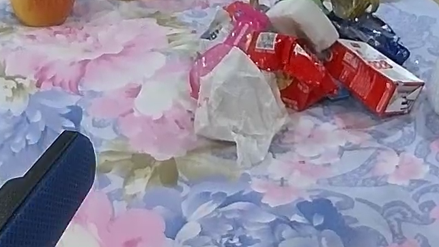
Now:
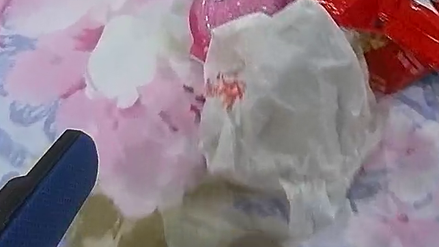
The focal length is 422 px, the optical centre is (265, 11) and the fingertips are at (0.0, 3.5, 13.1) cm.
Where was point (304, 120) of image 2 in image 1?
[239, 102]
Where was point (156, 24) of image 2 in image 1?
[172, 85]
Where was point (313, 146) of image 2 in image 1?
[246, 118]
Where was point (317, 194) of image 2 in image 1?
[251, 145]
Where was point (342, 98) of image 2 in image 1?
[258, 95]
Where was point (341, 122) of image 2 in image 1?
[261, 109]
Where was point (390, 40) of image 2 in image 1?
[292, 77]
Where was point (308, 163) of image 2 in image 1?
[244, 125]
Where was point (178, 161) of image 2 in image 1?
[184, 140]
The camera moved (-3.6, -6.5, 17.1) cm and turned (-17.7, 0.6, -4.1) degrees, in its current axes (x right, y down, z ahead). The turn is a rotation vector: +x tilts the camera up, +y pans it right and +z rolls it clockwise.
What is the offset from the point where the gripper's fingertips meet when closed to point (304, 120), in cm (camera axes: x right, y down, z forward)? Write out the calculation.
Same point in image 1: (239, 102)
Lens distortion: small
With the camera's turn undone = (239, 102) rotated by (17.7, -0.6, 4.1) degrees = (233, -32)
Parallax in y = -32 − 120 = -152 px
Pixels from centre = -32 − 11 = -43 px
Depth = (focal length × move down − pixels from centre × move ahead) ÷ parallax = (422 × (-6.5) − (-43) × 17.1) ÷ (-152) = (-2743 − (-735.3)) ÷ (-152) = -2007.7 ÷ (-152) = 13.2 cm
Right of the camera = (x − centre x) × depth ÷ focal length = (304 − 265) × 13.2 ÷ 422 = 1.2 cm
Down from the camera = (y − centre y) × depth ÷ focal length = (120 − 11) × 13.2 ÷ 422 = 3.4 cm
From the fingertips = (right, down, depth) − fingertips = (1.2, 3.4, 13.2) − (0.0, 3.5, 13.1) = (1.2, -0.1, 0.1) cm
Between the fingers? yes
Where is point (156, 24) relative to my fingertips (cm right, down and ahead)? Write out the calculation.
Same point in image 1: (172, 85)
Lens distortion: small
With the camera's turn undone = (172, 85) rotated by (17.7, -0.6, 4.1) degrees = (167, -53)
Parallax in y = -53 − 24 = -77 px
Pixels from centre = -53 − 11 = -64 px
Depth = (focal length × move down − pixels from centre × move ahead) ÷ parallax = (422 × (-6.5) − (-64) × 17.1) ÷ (-77) = (-2743 − (-1094.4)) ÷ (-77) = -1648.6 ÷ (-77) = 21.4 cm
Right of the camera = (x − centre x) × depth ÷ focal length = (156 − 265) × 21.4 ÷ 422 = -5.5 cm
Down from the camera = (y − centre y) × depth ÷ focal length = (24 − 11) × 21.4 ÷ 422 = 0.7 cm
From the fingertips = (right, down, depth) − fingertips = (-5.5, 0.7, 21.4) − (0.0, 3.5, 13.1) = (-5.5, -2.8, 8.3) cm
Between the fingers? no
